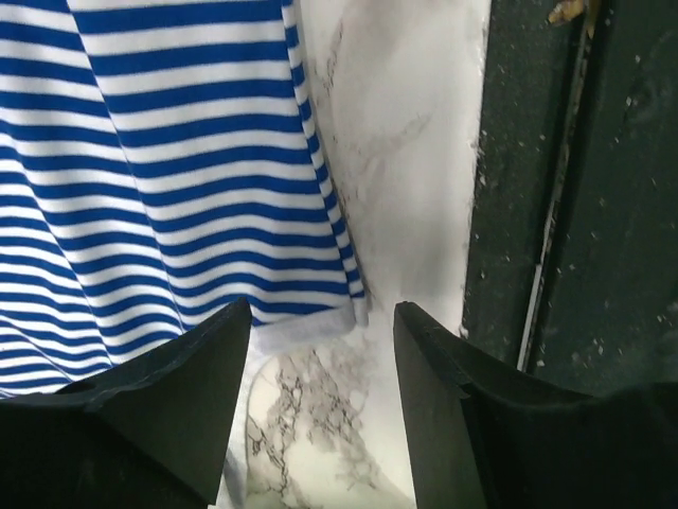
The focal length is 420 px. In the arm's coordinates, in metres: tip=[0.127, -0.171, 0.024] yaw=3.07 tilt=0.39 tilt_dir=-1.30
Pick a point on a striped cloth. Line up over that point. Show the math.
Striped cloth: pixel (165, 186)
Spot straight below the gripper: (330, 291)
Error right in the image ≈ -0.055 m
Error up in the image ≈ 0.043 m
Image right, in the arm's axes = (cos(yaw), sin(yaw)) = (cos(3.07), sin(3.07)) = (-0.997, 0.072)
Image up, in the arm's axes = (-sin(yaw), cos(yaw)) = (-0.072, -0.997)
Move = error right × image right + error up × image up = -0.055 × (-0.997, 0.072) + 0.043 × (-0.072, -0.997) = (0.052, -0.047) m
Goal = tip + move = (0.127, -0.171) + (0.052, -0.047) = (0.179, -0.218) m
Length of the move = √(0.052² + (-0.047)²) = 0.070 m
Already lined up (within 0.02 m)? 0.070 ≥ 0.02, so no
